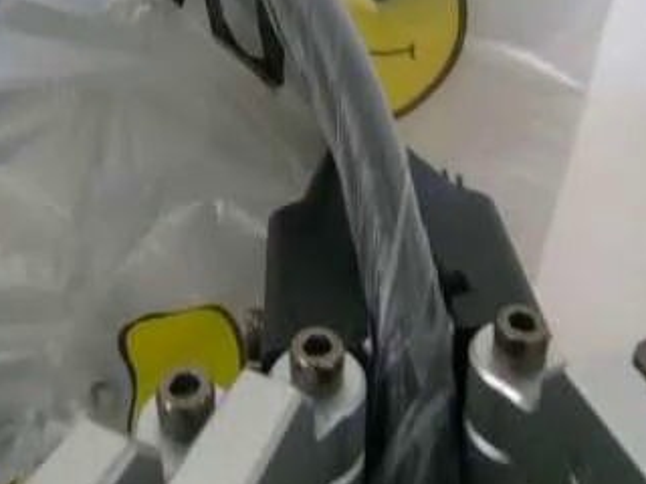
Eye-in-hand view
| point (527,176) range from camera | 452mm |
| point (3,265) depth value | 191mm |
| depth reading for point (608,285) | 460mm |
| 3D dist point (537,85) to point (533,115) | 16mm |
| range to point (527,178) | 452mm |
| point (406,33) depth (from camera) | 426mm |
